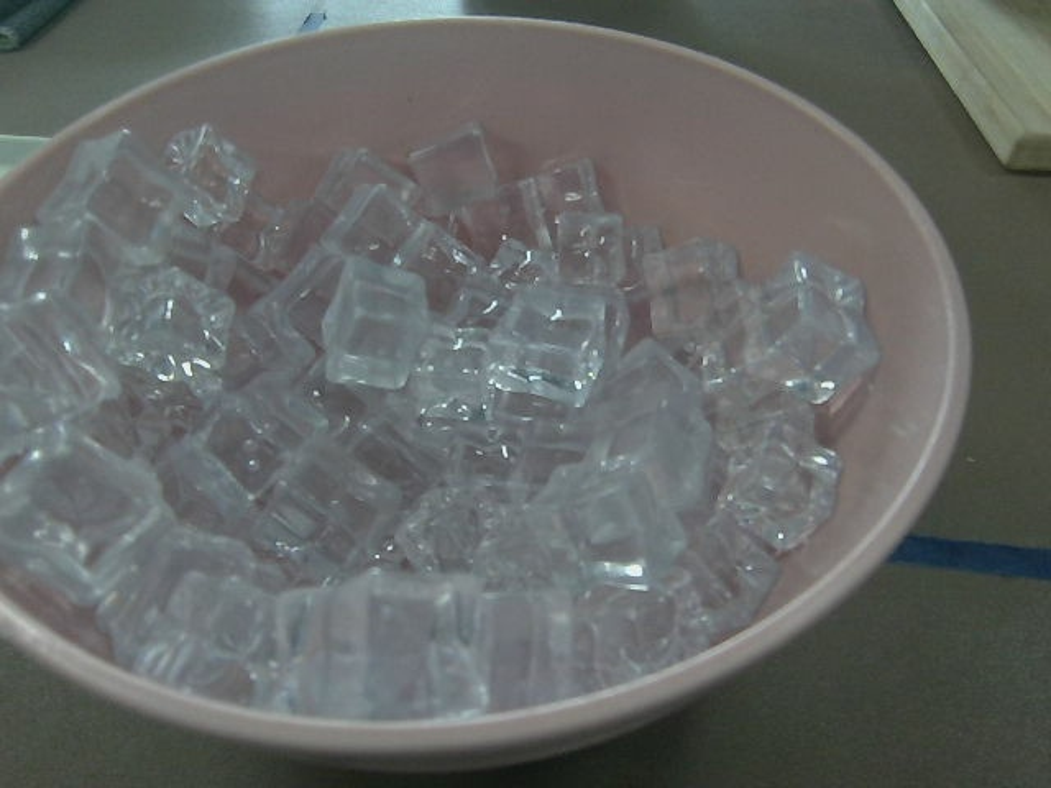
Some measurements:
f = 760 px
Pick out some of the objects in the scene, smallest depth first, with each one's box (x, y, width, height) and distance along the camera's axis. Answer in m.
1. clear plastic ice cube: [278, 570, 210, 149]; 0.114 m
2. clear plastic ice cube: [473, 589, 103, 122]; 0.119 m
3. clear plastic ice cube: [0, 428, 171, 176]; 0.128 m
4. clear plastic ice cube: [0, 294, 120, 161]; 0.146 m
5. clear plastic ice cube: [537, 465, 148, 124]; 0.152 m
6. clear plastic ice cube: [721, 420, 120, 132]; 0.161 m
7. clear plastic ice cube: [110, 268, 125, 128]; 0.173 m
8. clear plastic ice cube: [36, 130, 156, 116]; 0.177 m
9. clear plastic ice cube: [322, 256, 108, 133]; 0.190 m
10. clear plastic ice cube: [489, 286, 119, 121]; 0.193 m
11. clear plastic ice cube: [164, 123, 92, 105]; 0.202 m
12. clear plastic ice cube: [320, 186, 102, 78]; 0.210 m
13. clear plastic ice cube: [555, 210, 71, 74]; 0.217 m
14. pink bowl: [0, 18, 969, 752]; 0.217 m
15. clear plastic ice cube: [392, 222, 91, 101]; 0.218 m
16. clear plastic ice cube: [314, 148, 108, 64]; 0.225 m
17. clear plastic ice cube: [407, 123, 91, 94]; 0.230 m
18. clear plastic ice cube: [457, 179, 95, 80]; 0.234 m
19. wooden cutting board: [895, 0, 156, 171]; 0.382 m

